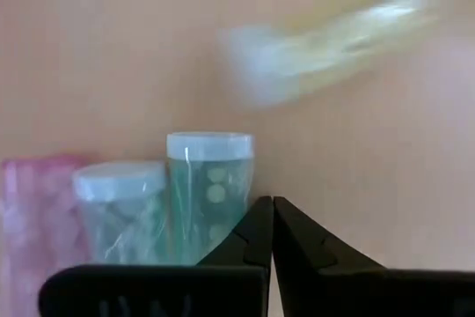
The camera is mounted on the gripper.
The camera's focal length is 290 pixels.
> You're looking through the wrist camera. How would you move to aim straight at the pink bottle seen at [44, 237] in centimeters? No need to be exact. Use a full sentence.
Lining the jaws up with the pink bottle seen at [44, 237] requires a translation of 8 cm to the left and 0 cm down.
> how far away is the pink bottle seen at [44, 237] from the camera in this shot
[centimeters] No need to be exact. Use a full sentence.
The range from the camera to the pink bottle seen at [44, 237] is 10 cm.
